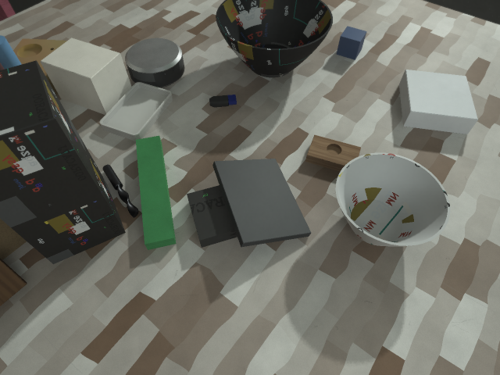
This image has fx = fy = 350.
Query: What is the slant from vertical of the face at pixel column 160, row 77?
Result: 0°
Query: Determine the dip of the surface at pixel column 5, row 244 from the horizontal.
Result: 90°
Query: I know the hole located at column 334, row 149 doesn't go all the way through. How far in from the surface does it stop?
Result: 5 millimeters
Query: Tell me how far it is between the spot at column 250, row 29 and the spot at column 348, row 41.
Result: 157 millimeters
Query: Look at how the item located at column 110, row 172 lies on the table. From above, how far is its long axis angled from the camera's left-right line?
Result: 54°
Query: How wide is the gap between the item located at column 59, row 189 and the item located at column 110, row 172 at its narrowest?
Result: 4 millimeters
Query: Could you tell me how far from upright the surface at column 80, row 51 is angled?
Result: 90°
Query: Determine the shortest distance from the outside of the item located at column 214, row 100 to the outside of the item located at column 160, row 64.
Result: 69 millimeters
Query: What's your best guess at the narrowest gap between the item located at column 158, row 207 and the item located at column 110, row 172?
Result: 5 millimeters
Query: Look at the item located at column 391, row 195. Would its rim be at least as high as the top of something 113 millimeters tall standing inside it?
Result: Nope
